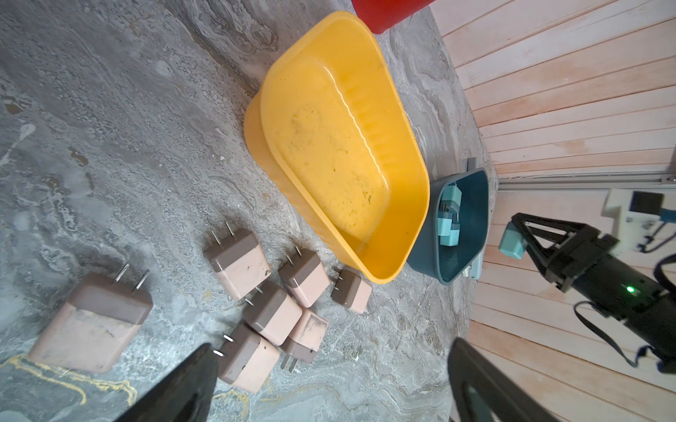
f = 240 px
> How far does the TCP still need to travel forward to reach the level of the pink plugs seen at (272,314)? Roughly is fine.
10 cm ahead.
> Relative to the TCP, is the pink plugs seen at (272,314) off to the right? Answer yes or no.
No.
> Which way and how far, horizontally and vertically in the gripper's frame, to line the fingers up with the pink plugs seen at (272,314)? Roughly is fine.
Move 6 cm to the left and 9 cm down.
